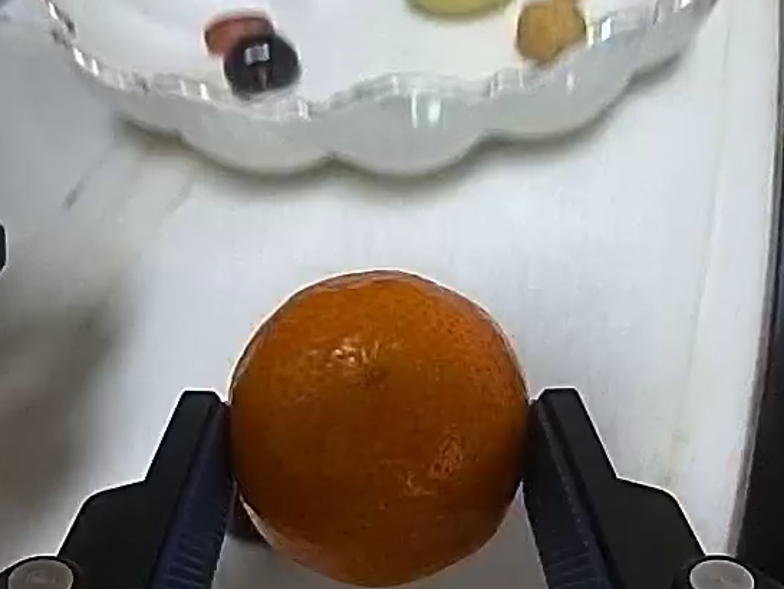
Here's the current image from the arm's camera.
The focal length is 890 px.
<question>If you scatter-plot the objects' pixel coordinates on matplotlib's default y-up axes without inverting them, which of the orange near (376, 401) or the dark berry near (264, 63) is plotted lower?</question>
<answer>The dark berry.</answer>
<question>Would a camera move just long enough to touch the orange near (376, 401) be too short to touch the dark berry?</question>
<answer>Yes.</answer>
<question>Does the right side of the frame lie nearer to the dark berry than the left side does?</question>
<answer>No.</answer>
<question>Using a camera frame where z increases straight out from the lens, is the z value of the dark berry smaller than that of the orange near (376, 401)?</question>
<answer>No.</answer>
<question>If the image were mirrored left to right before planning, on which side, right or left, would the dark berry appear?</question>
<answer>Right.</answer>
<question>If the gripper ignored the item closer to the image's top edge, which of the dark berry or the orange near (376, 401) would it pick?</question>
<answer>The orange.</answer>
